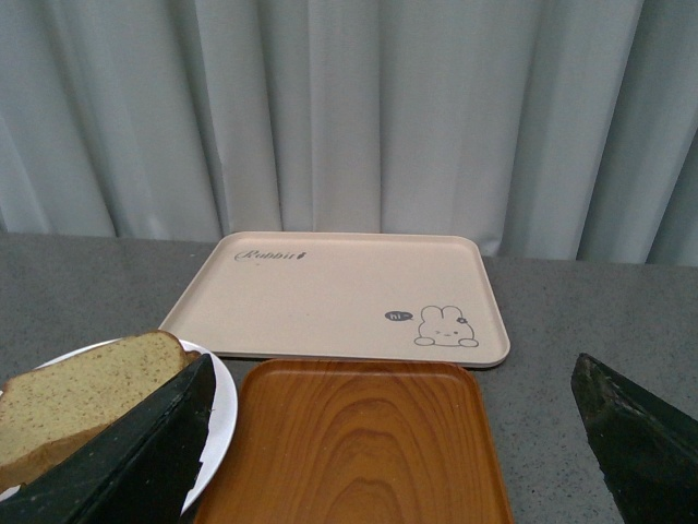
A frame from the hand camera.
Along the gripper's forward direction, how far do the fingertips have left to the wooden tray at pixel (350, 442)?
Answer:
Estimated 6.5 in.
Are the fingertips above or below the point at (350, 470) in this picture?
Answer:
The fingertips appear above the point at (350, 470) in the picture.
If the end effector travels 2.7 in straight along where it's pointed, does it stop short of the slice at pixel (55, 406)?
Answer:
yes
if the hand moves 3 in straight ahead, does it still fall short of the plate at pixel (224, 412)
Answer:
yes
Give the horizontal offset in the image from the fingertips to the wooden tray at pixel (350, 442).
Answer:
Estimate: 0.3 in left.
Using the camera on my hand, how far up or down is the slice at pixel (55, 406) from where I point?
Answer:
Should be 7.0 in down.
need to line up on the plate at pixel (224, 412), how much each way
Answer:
4.4 in left and 8.3 in down, then it's aligned.
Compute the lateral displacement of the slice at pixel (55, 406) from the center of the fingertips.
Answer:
8.8 in left to line up with the slice at pixel (55, 406).
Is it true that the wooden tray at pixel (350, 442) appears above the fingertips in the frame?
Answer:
No.
